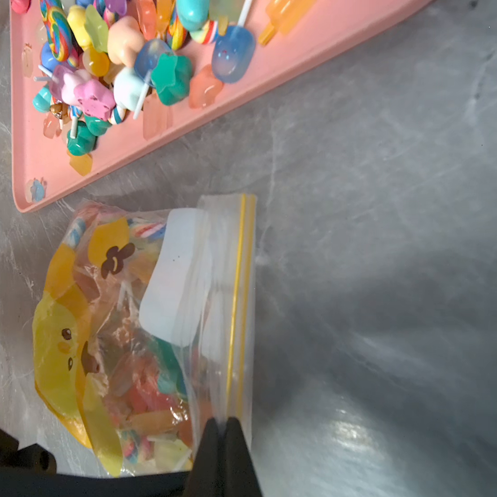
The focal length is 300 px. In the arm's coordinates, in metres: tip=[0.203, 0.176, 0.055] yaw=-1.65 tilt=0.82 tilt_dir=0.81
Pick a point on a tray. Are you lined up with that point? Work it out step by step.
Tray: at (329, 30)
Going straight down, the gripper lands at: (293, 390)
Offset right in the picture ≈ 0.017 m
Offset up in the picture ≈ 0.137 m
Picture right, in the arm's axes = (cos(yaw), sin(yaw)) = (cos(-1.65), sin(-1.65)) = (-0.079, -0.997)
Picture up, in the arm's axes = (-sin(yaw), cos(yaw)) = (0.997, -0.079)
Move = offset right · picture right + offset up · picture up = 0.017 · (-0.079, -0.997) + 0.137 · (0.997, -0.079) = (0.135, -0.028) m
Goal = tip + move = (0.203, 0.176) + (0.135, -0.028) = (0.338, 0.148) m
Length of the move = √(0.135² + (-0.028)²) = 0.138 m
Lined up (within 0.02 m)? 0.138 ≥ 0.02, so no
